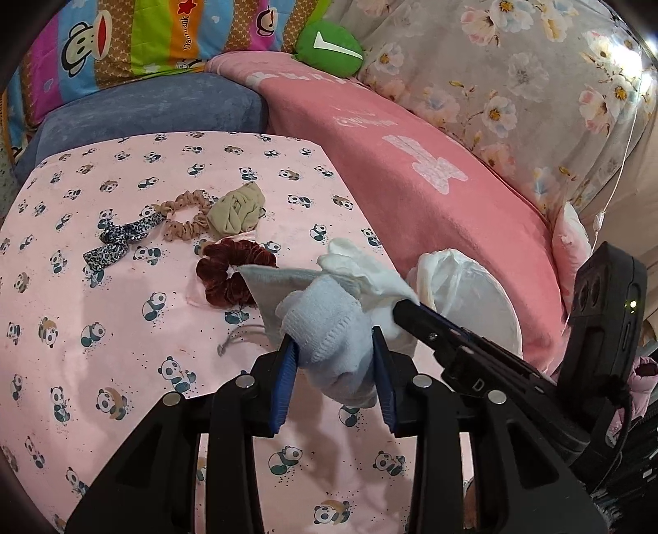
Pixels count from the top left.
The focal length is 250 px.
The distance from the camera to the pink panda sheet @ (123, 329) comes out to 172 mm.
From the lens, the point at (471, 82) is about 708 mm away.
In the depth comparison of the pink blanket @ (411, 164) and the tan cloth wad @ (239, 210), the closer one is the tan cloth wad.
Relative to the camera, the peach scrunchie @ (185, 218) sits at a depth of 268 mm.
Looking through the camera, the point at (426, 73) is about 807 mm away.
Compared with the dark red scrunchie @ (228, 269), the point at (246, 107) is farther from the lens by 372 mm.
